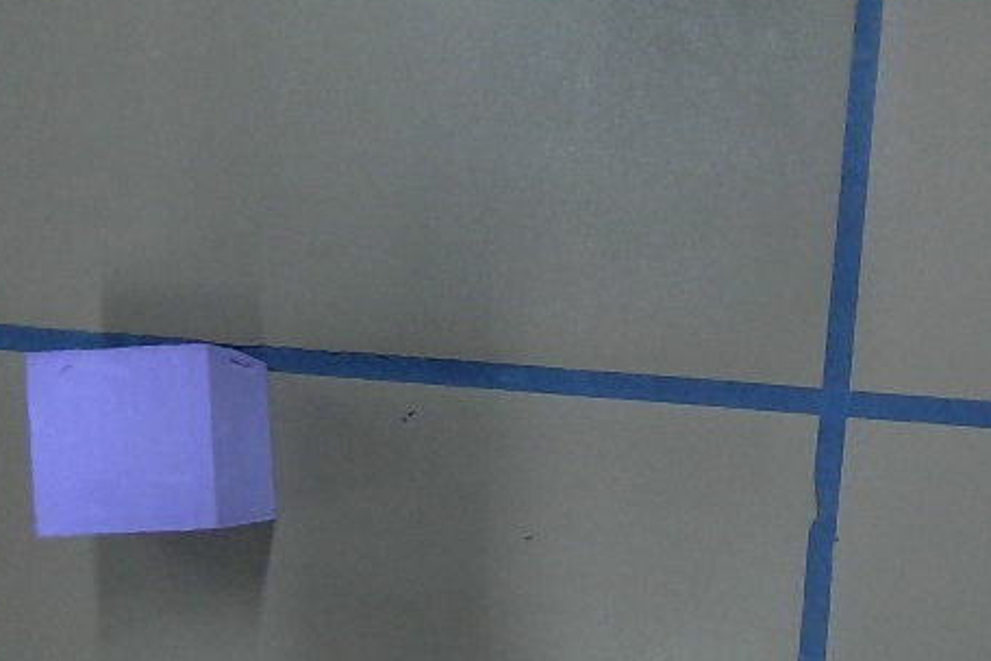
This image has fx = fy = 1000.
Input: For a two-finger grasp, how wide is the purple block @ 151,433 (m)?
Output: About 0.078m
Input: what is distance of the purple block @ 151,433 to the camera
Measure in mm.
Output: About 324mm
